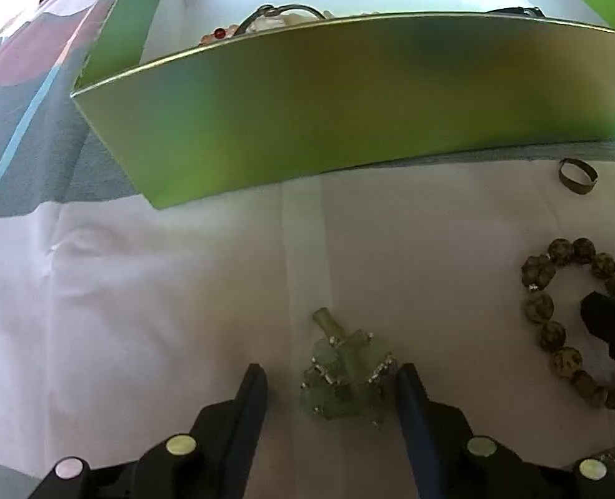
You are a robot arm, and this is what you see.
Question: Distance of point (x=584, y=67) from the lens, in centimeters?
Answer: 11.2 centimetres.

Question: i need the depth for point (x=157, y=35)
In centimeters, please.
Answer: 18.2 centimetres.

Question: Checking: how far is point (x=449, y=62) from my camera right now, in centimeters?
Answer: 11.2 centimetres.

Question: Find the distance between point (x=75, y=351) and the camera. In centimeters, please.
Answer: 13.4 centimetres.

Question: Estimate the depth separation of point (x=25, y=93) relative to point (x=419, y=281). In centimeters, please.
Answer: 10.2 centimetres.

Question: is point (x=500, y=268) further away than 5 centimetres from cam
Return a boolean.
Answer: True

Question: I'm wondering how far point (x=449, y=62) is from point (x=25, y=93). In centimeters, please.
Answer: 31.4 centimetres.

